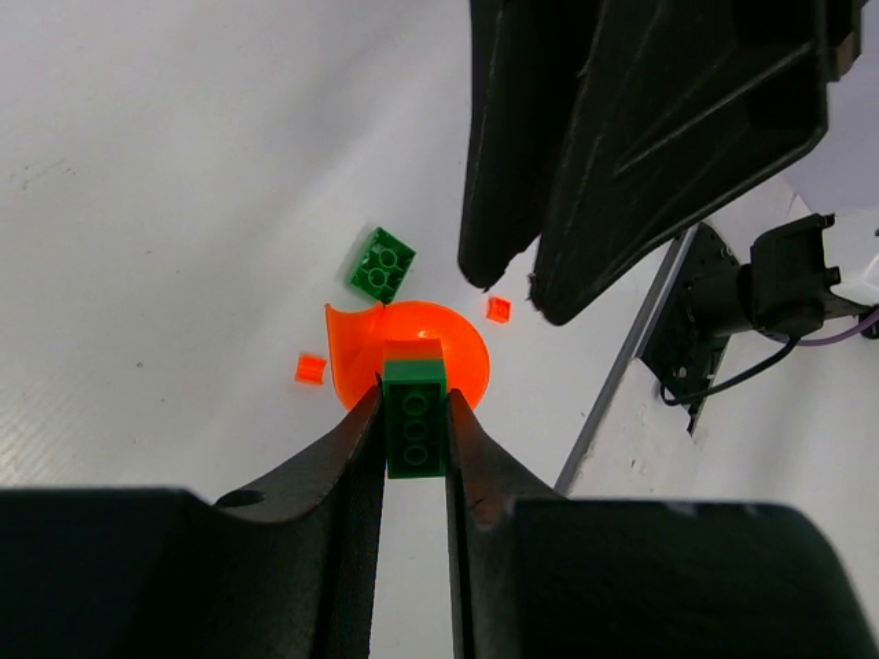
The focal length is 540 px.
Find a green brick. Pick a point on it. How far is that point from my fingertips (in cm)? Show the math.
Where the fingertips would meet: pixel (416, 397), depth ≈ 14.9 cm
Green brick: pixel (386, 260), depth ≈ 36.5 cm
Forward = object depth - fingertip depth = 36.5 - 14.9 = 21.6 cm
Right of the fingertips ≈ -2.9 cm
Down from the fingertips ≈ -6.7 cm
Total distance = sqrt(forward^2 + right^2 + down^2) = sqrt(21.6^2 + (-2.9)^2 + (-6.7)^2) = 22.8 cm
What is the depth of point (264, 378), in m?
0.324
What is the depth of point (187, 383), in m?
0.302
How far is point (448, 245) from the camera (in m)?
0.411
